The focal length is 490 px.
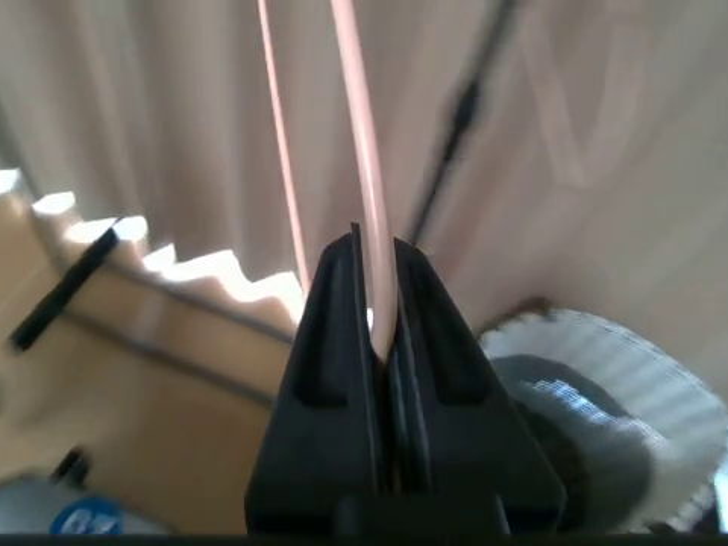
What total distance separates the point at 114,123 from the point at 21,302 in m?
0.491

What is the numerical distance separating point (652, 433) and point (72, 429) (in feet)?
3.594

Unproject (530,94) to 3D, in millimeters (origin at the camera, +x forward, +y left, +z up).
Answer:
(714, -235, 253)

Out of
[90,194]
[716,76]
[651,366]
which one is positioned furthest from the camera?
[90,194]

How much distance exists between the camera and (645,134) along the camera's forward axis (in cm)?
72.7

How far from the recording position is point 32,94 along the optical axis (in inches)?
38.18

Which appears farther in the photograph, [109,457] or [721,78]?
[109,457]

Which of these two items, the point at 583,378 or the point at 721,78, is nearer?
the point at 721,78

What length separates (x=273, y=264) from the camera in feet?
4.011

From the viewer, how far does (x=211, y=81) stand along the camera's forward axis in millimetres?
819

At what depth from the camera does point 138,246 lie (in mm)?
1199

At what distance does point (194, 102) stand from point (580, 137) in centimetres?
63.6

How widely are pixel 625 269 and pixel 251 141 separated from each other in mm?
750

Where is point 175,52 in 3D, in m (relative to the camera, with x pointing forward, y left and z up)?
(0.775, 0.305, 0.356)

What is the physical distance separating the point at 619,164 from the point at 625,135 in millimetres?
54

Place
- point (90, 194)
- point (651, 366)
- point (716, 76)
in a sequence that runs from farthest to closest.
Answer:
point (90, 194) > point (651, 366) > point (716, 76)

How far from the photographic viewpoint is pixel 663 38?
617mm

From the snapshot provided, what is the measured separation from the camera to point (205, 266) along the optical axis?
1.200m

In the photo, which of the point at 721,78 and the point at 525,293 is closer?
the point at 721,78

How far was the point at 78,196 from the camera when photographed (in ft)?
4.004

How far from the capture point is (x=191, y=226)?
3.898 ft

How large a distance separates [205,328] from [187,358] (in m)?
0.081

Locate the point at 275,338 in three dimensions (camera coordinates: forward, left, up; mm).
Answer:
(1131, 206, -152)
